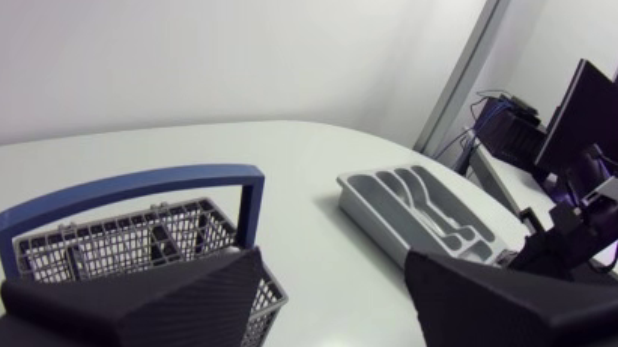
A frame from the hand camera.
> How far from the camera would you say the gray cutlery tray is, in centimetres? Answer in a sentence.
Its depth is about 61.6 cm.
